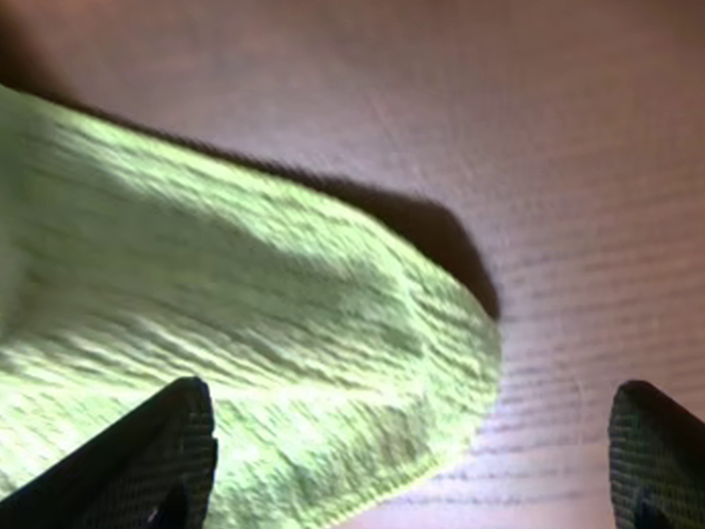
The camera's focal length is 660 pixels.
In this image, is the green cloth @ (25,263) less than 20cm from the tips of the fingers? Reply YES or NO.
YES
